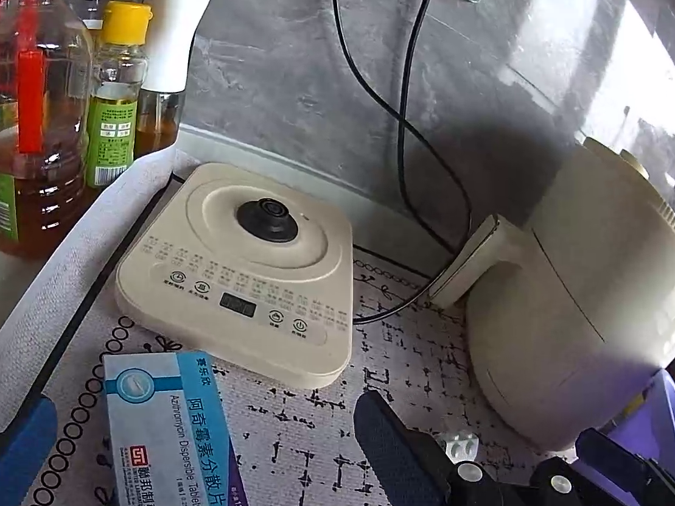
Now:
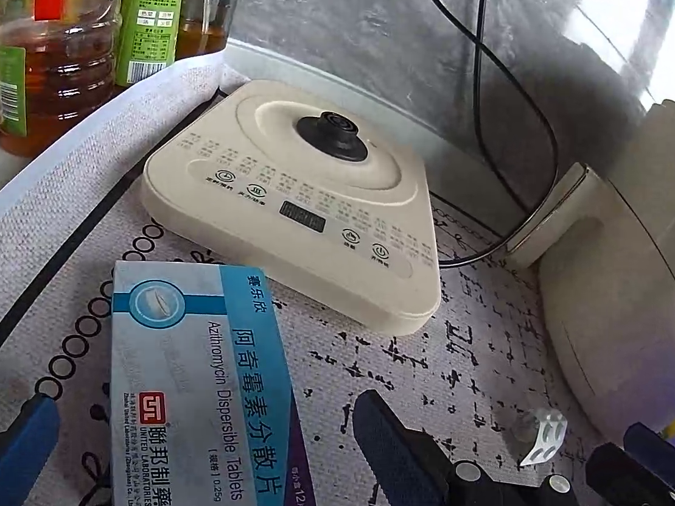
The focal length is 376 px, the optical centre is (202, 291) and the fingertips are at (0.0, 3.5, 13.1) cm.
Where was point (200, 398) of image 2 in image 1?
[168, 447]
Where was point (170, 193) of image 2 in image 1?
[137, 298]
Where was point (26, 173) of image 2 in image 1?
[29, 291]
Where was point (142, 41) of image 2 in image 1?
[105, 150]
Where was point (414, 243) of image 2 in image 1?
[331, 313]
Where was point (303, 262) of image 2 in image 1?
[237, 344]
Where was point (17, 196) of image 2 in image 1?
[25, 308]
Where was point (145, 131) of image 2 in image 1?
[113, 226]
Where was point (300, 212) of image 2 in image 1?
[236, 301]
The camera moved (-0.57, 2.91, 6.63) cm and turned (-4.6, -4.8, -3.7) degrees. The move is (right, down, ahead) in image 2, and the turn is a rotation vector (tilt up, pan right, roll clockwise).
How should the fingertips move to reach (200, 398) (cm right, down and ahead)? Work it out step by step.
Same point in image 1: (168, 447)
Lens distortion: too large to triangulate
Estimated depth ≈ 11.9 cm
Right of the camera = (x - centre x) × depth / focal length = (200 - 202) × 11.9 / 376 = -0.1 cm
Down from the camera = (y - centre y) × depth / focal length = (398 - 291) × 11.9 / 376 = 3.4 cm
Offset = (right, down, depth) - fingertips = (-0.1, 3.4, 11.9) - (0.0, 3.5, 13.1) = (-0.1, -0.1, -1.2) cm
Between the fingers? yes
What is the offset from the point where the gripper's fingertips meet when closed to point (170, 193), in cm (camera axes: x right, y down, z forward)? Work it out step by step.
Same point in image 1: (137, 298)
Lens distortion: small
Corrected for the turn = (137, 298) rotated by (4.6, 4.8, 3.7) degrees = (170, 265)
Disparity in y = 265 - 193 = 72 px
Pixels from centre = 265 - 291 = -26 px
Depth = (focal length × move down - pixels from centre × move ahead) / disparity = (376 × 2.91 - (-26) × 6.63) / 72 = (1094.16 - (-172.38)) / 72 = 1266.54 / 72 = 17.6 cm
Right of the camera = (x - centre x) × depth / focal length = (170 - 202) × 17.6 / 376 = -1.5 cm
Down from the camera = (y - centre y) × depth / focal length = (193 - 291) × 17.6 / 376 = -4.6 cm
Offset = (right, down, depth) - fingertips = (-1.5, -4.6, 17.6) - (0.0, 3.5, 13.1) = (-1.5, -8.1, 4.5) cm
Between the fingers? no
